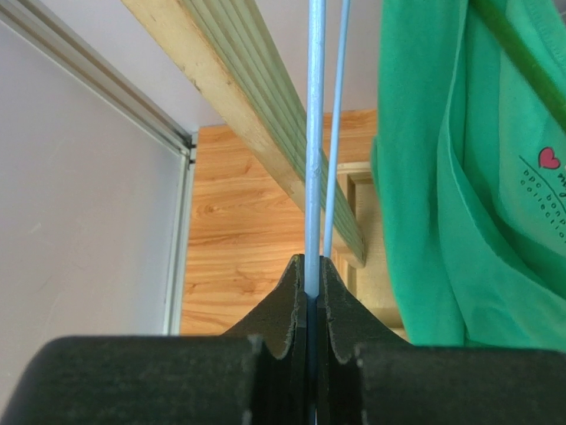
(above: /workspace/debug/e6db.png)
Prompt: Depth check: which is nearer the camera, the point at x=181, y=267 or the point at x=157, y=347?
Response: the point at x=157, y=347

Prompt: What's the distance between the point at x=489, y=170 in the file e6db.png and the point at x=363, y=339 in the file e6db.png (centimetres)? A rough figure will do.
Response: 20 cm

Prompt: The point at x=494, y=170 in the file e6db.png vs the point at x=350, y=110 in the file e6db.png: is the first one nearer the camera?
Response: yep

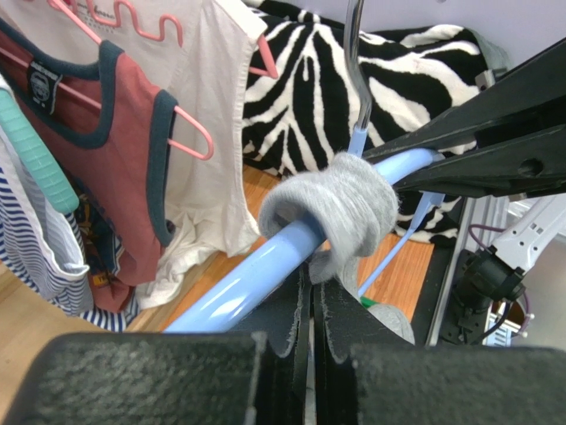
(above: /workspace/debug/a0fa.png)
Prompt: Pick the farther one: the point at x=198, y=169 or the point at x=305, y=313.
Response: the point at x=198, y=169

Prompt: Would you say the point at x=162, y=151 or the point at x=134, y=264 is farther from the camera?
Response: the point at x=134, y=264

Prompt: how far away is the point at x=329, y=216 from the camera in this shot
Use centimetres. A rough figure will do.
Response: 11 cm

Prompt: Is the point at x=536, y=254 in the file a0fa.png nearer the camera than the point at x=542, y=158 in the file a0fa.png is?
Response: nope

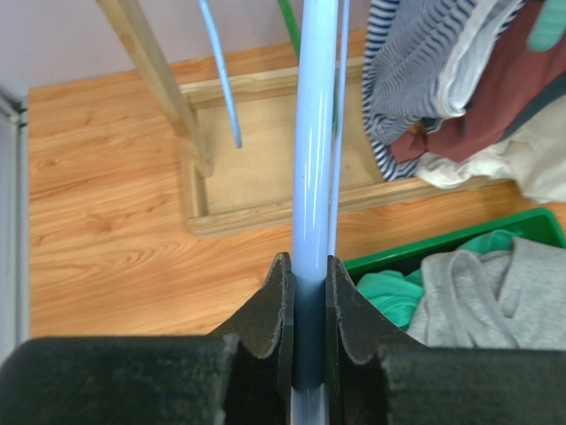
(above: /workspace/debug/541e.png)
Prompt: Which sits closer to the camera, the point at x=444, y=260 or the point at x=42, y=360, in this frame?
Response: the point at x=42, y=360

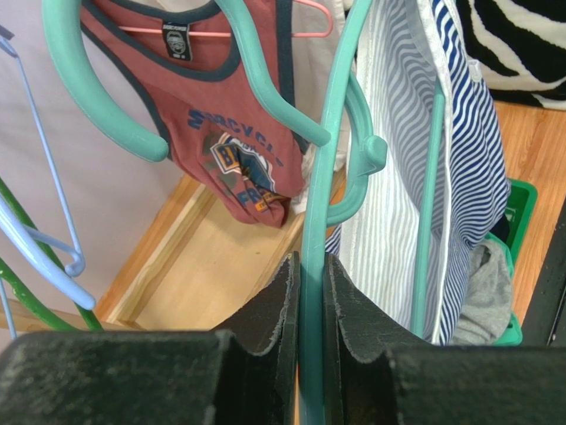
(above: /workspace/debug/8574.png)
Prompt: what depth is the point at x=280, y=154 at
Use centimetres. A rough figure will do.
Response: 54 cm

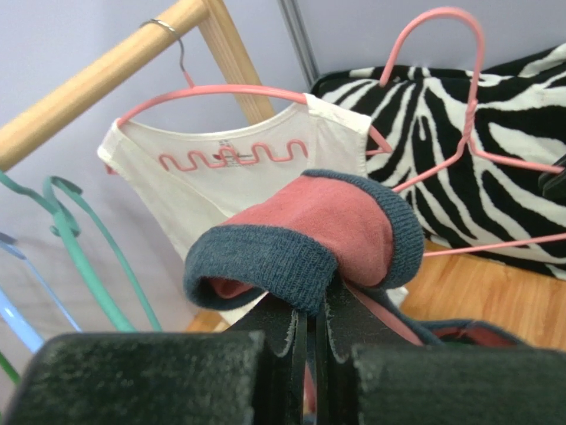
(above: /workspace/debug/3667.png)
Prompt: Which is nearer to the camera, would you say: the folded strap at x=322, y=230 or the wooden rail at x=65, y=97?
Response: the folded strap

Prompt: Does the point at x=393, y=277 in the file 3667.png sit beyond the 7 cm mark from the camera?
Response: yep

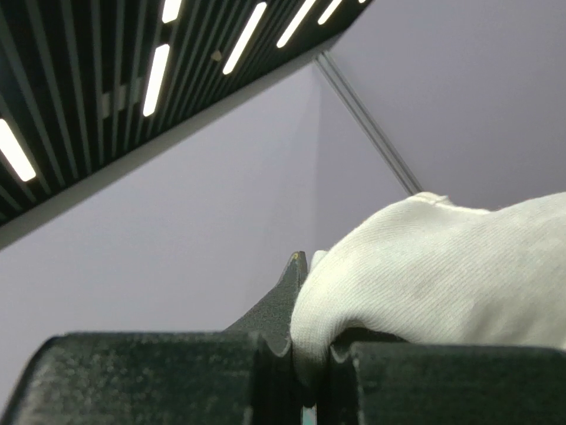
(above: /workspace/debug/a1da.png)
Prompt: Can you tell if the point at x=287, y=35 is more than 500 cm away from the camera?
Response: nope

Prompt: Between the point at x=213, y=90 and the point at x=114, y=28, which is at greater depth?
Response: the point at x=213, y=90

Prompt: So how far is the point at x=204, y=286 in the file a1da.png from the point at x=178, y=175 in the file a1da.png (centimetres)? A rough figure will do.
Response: 23 cm

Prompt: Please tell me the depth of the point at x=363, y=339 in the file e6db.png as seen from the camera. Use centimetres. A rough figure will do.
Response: 7 cm

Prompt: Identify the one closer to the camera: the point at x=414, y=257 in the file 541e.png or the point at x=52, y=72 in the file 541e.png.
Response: the point at x=414, y=257 in the file 541e.png

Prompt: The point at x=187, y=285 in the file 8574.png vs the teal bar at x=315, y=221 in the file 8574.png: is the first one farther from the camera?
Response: yep

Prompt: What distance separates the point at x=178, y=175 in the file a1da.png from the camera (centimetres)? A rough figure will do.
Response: 79 cm

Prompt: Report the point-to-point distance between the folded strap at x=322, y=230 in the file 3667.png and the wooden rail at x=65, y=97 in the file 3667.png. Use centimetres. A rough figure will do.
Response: 33 cm

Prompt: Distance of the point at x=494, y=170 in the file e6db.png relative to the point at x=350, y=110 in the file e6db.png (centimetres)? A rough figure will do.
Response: 40 cm

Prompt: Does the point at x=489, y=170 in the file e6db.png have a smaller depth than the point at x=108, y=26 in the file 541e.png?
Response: yep

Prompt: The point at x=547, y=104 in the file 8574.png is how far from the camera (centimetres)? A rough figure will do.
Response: 63 cm

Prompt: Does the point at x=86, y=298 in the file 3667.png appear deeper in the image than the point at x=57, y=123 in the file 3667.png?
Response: yep

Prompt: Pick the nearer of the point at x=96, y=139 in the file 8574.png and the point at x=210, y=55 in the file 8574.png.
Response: the point at x=210, y=55 in the file 8574.png

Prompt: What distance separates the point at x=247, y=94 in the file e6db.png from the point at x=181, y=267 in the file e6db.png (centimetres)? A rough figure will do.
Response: 52 cm

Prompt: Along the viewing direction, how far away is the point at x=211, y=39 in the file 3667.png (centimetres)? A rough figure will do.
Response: 45 cm

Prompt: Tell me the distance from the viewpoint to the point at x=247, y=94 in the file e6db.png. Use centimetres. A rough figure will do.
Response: 15 cm

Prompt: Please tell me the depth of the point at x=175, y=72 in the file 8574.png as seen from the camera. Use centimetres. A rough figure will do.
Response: 52 cm

